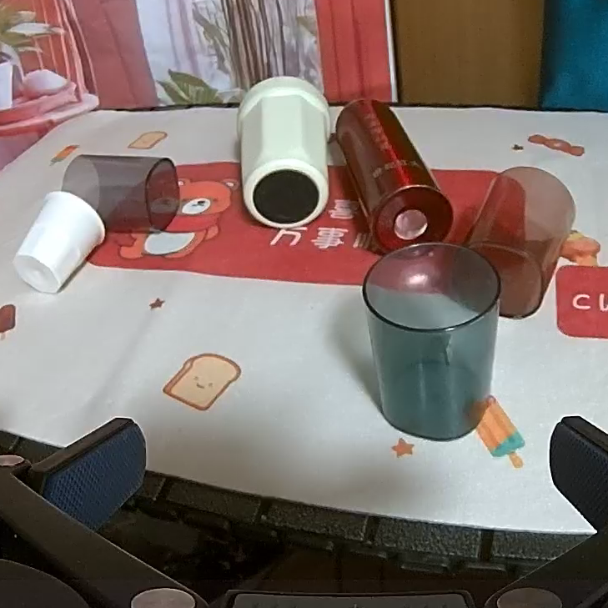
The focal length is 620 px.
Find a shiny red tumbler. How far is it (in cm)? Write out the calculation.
Location: (392, 177)
Edge pixels: (352, 189), (423, 161)
Apparent size = √((423 − 352)² + (189 − 161)²) = 76 px
Physical size ≈ 6.0 cm
Distance from the camera = focal length × physical size ÷ apparent size = 620 × 6.0 ÷ 76 = 48.9 cm
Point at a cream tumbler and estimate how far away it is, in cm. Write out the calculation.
Location: (283, 164)
Edge pixels: (238, 153), (329, 153)
Apparent size = 329 − 238 = 91 px
Physical size ≈ 7.6 cm
Distance from the camera = focal length × physical size ÷ apparent size = 620 × 7.6 ÷ 91 = 51.8 cm
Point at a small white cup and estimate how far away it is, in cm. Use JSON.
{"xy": [58, 241], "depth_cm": 46.4}
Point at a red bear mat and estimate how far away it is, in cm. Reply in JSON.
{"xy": [228, 243], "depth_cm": 51.2}
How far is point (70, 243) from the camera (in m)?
0.472
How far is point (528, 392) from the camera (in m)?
0.358
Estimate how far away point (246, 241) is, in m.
0.512
